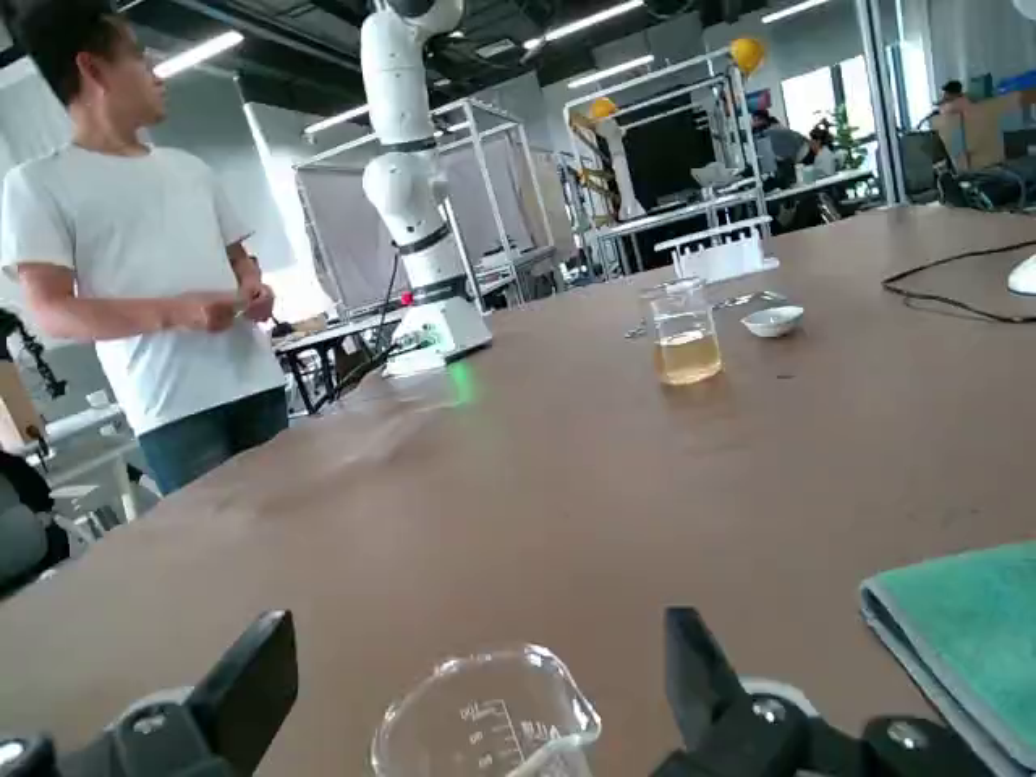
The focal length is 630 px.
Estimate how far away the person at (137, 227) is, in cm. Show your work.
Actual size ~ 47.4 cm
Endpoints: (23, 295), (219, 180)
Size in pixels = sqrt((219 - 23)**2 + (295 - 180)**2) = 227 px
Distance = focal length * actual size / size in pixels = 630 * 47.4 / 227 = 131.6 cm
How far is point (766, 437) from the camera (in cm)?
47.1
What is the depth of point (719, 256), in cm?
123.3
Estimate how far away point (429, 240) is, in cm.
117.3
